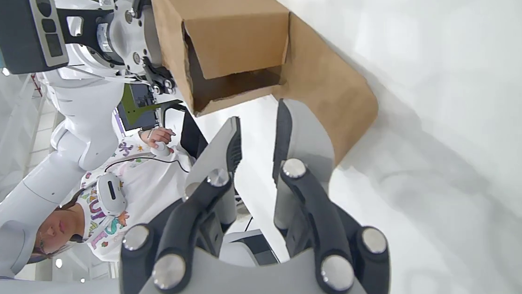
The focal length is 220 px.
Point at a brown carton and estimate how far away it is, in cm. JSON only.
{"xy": [232, 45], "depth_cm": 15.2}
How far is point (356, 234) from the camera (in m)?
0.067
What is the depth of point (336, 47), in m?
0.137
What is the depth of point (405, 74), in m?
0.106
